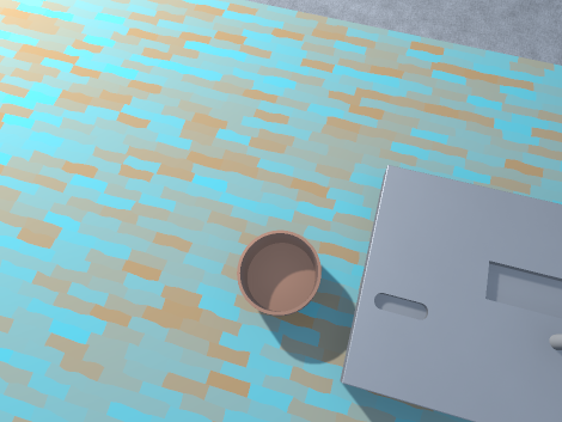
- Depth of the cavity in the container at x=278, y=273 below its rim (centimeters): 1.9
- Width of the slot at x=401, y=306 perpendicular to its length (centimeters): 1.1
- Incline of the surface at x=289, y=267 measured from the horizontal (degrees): 0
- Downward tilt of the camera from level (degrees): 71
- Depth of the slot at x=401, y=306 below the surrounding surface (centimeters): 0.5
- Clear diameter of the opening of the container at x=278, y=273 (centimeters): 5.2
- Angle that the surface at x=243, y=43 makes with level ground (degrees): 0
